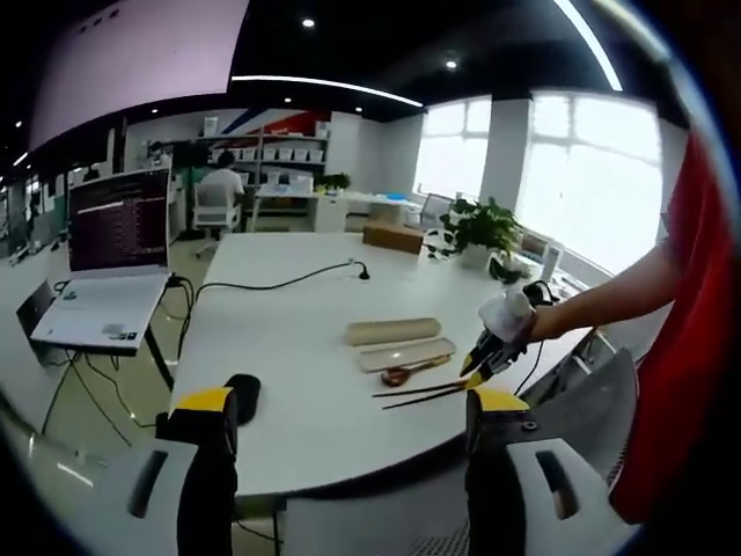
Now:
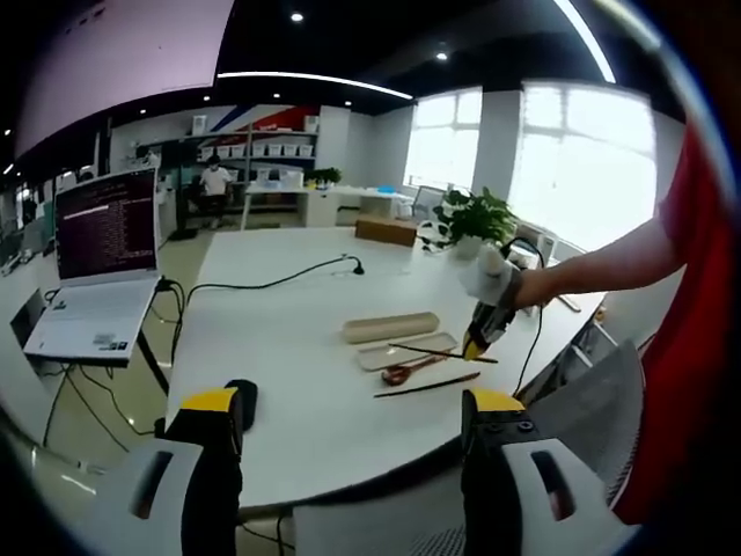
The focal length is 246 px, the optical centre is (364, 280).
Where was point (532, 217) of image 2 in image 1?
[537, 227]
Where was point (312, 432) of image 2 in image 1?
[311, 427]
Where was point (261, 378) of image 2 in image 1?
[264, 373]
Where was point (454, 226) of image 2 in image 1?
[459, 234]
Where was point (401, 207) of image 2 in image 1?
[409, 215]
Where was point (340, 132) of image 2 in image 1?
[351, 138]
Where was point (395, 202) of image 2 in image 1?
[403, 209]
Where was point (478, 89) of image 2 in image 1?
[488, 98]
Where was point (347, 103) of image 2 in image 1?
[358, 110]
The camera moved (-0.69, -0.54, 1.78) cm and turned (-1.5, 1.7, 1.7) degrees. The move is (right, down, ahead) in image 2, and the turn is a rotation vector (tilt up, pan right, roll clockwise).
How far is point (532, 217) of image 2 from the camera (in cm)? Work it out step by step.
Same point in image 1: (537, 227)
Lens distortion: too large to triangulate
Depth ~ 239.9 cm
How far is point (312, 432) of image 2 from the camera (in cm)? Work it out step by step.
Same point in image 1: (311, 427)
Lens distortion: too large to triangulate
Depth ~ 30.9 cm
